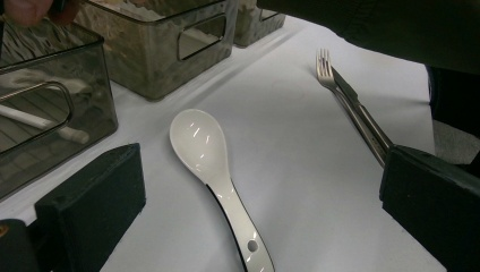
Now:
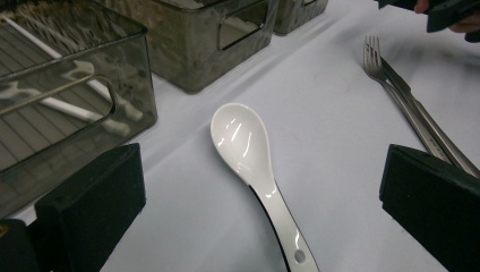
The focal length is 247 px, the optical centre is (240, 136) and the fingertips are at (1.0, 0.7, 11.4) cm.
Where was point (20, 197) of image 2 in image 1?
out of view
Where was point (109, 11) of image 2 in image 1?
[65, 22]
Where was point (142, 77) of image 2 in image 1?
[100, 85]
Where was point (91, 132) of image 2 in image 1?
[45, 139]
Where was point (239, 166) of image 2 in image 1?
[197, 167]
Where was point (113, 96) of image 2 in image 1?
[70, 104]
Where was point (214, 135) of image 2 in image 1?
[173, 139]
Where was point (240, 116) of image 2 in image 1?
[198, 120]
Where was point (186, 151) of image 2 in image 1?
[147, 155]
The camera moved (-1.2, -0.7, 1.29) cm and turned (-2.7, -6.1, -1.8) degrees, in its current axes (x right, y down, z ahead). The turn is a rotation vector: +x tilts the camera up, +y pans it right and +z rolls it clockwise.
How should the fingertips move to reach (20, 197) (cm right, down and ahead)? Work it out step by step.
In image 1: out of view, so can't triangulate
Depth by eye ≈ 14.1 cm
Right of the camera ≈ -12.7 cm
Down from the camera ≈ 3.6 cm
Offset = (right, down, depth) − fingertips = (-12.7, 3.6, 14.1) − (1.0, 0.7, 11.4) = (-13.7, 2.9, 2.7) cm
Between the fingers? no
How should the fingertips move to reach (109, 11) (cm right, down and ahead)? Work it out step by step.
In image 1: (65, 22)
Lens distortion: small
With the camera's turn undone = (65, 22) rotated by (2.7, 6.1, 1.8) degrees = (102, 11)
Parallax in x = 102 − 109 = -7 px, too small to triangulate
Depth by eye ≈ 16.7 cm
Right of the camera ≈ -9.0 cm
Down from the camera ≈ -8.5 cm
Offset = (right, down, depth) − fingertips = (-9.0, -8.5, 16.7) − (1.0, 0.7, 11.4) = (-10.0, -9.2, 5.3) cm
Between the fingers? no
